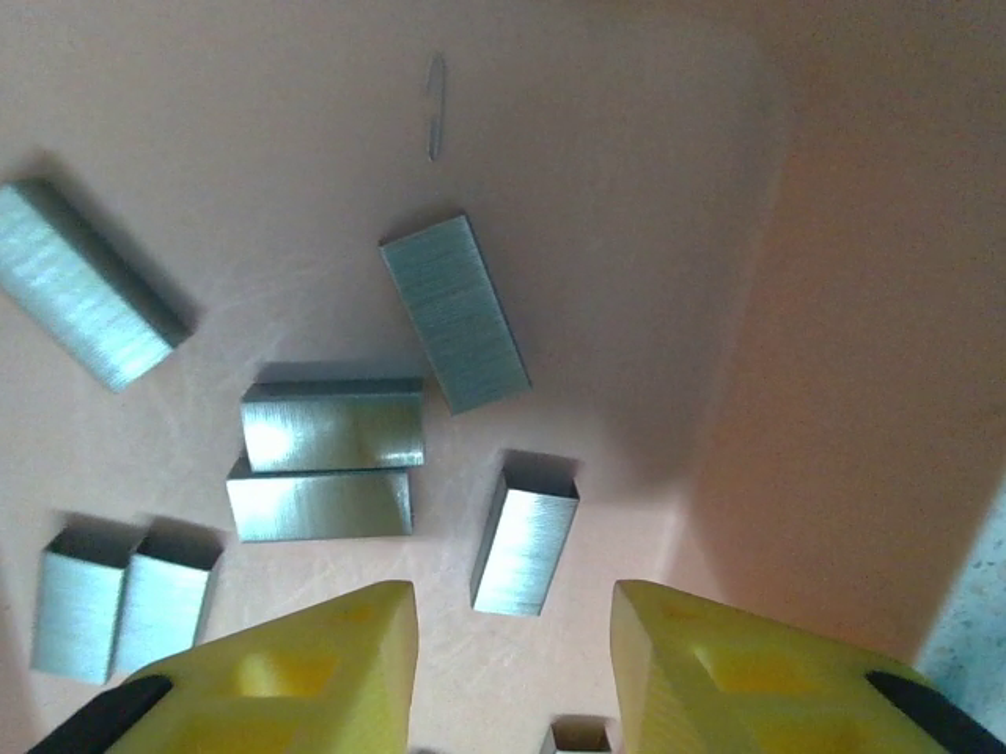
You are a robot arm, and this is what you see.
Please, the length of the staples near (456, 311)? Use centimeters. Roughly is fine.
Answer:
Approximately 3 centimeters
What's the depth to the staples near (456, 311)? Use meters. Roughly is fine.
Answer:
Approximately 0.09 meters
